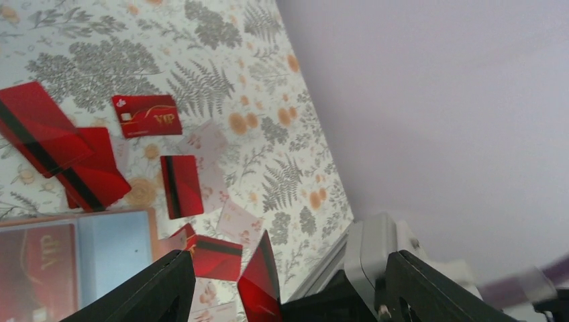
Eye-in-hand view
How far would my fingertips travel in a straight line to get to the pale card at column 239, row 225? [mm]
Roughly 379 mm.

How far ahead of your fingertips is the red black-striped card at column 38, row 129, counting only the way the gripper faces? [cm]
Roughly 19.4 cm.

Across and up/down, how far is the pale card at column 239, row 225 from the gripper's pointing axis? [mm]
79 mm left; 216 mm down.

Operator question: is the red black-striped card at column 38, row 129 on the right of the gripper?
No.

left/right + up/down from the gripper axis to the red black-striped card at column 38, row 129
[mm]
248 mm left; 20 mm down.

